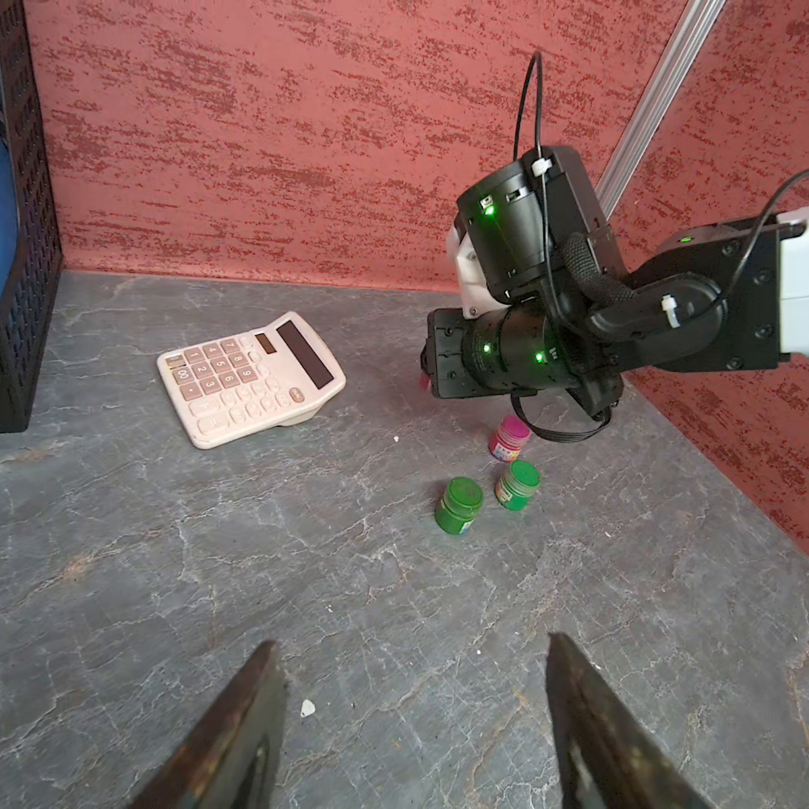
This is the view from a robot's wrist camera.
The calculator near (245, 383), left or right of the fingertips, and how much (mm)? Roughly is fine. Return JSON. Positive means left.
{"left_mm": 157}
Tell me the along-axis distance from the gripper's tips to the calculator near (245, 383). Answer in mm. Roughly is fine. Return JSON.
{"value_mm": 325}
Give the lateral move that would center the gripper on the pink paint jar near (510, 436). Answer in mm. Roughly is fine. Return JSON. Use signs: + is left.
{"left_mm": -101}
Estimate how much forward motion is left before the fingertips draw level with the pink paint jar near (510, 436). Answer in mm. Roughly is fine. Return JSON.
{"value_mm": 347}
